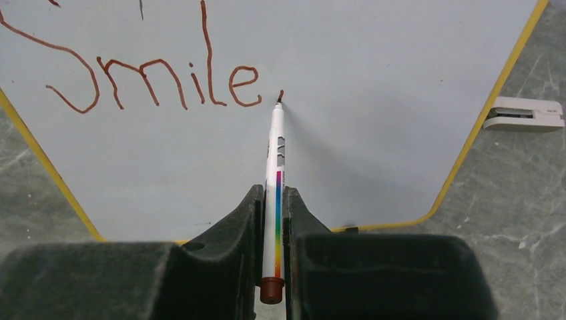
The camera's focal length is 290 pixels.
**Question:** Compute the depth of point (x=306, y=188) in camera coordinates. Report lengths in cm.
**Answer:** I'd estimate 26.6cm.

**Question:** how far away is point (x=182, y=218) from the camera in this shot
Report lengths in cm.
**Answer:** Approximately 27.6cm.

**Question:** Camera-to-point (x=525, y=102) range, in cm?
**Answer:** I'd estimate 38.0cm.

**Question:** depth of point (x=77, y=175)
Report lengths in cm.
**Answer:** About 23.0cm.

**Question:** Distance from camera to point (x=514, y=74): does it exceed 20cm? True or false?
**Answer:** True.

